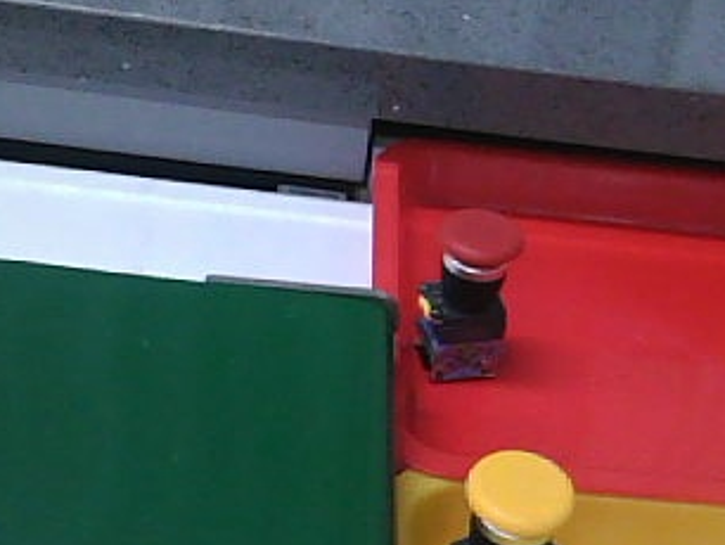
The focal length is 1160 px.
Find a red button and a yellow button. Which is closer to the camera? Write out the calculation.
Red button: at (486, 240), depth ≈ 50.2 cm
Yellow button: at (517, 489), depth ≈ 39.8 cm
Depths: 39.8 < 50.2
Answer: yellow button
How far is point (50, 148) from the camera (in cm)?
64.2
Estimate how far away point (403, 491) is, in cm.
45.7
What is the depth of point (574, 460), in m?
0.515
